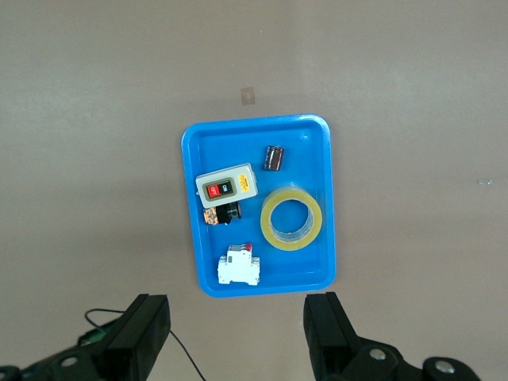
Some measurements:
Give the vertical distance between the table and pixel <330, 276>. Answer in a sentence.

Its height is 1.1 inches.

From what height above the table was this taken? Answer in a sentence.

The camera is at 22.7 inches.

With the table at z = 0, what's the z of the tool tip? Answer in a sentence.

The drop is 16.8 inches.

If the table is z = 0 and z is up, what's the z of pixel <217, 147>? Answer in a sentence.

It's 0.0 inches up.

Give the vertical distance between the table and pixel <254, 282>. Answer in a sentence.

Its height is 1.5 inches.

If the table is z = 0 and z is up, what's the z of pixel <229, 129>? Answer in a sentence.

It's 0.7 inches up.

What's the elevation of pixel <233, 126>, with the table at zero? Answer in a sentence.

It's 0.9 inches up.

